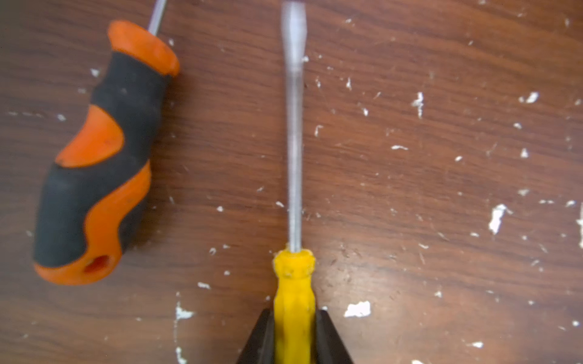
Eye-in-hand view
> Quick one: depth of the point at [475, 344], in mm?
About 112 mm.
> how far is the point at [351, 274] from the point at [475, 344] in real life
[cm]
About 8.6 cm.
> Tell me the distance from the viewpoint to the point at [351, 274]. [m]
About 0.096 m.
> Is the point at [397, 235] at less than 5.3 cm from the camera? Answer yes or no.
No.
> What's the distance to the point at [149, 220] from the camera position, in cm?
About 8.2 cm.
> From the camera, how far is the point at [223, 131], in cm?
About 8.1 cm.
